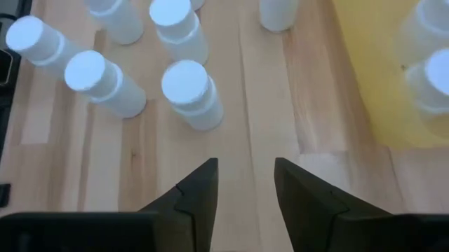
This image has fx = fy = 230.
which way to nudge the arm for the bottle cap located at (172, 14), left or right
Easy: left.
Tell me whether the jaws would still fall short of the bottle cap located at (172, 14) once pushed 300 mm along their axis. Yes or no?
no
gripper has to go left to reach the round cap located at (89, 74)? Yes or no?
yes
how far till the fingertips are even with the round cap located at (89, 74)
Still 8.6 cm.
